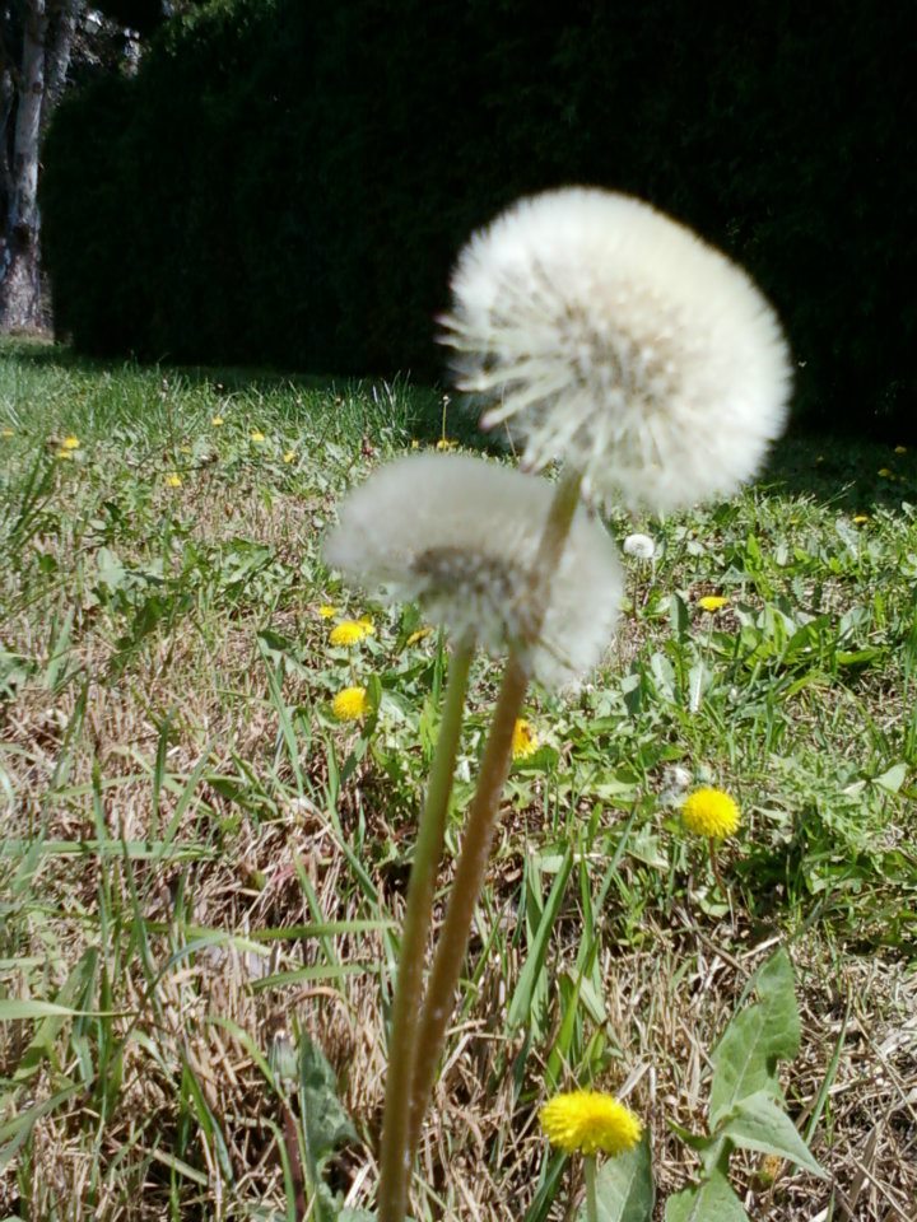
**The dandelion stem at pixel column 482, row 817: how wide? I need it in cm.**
Measured across, the dandelion stem at pixel column 482, row 817 comes to 0.4 centimetres.

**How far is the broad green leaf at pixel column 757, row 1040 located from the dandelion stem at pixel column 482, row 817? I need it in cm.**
The segment joining the broad green leaf at pixel column 757, row 1040 and the dandelion stem at pixel column 482, row 817 has a length of 12.8 centimetres.

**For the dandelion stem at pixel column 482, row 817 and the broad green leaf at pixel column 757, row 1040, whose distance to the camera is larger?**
Between the broad green leaf at pixel column 757, row 1040 and the dandelion stem at pixel column 482, row 817, the one that lies farther from the camera is the broad green leaf.

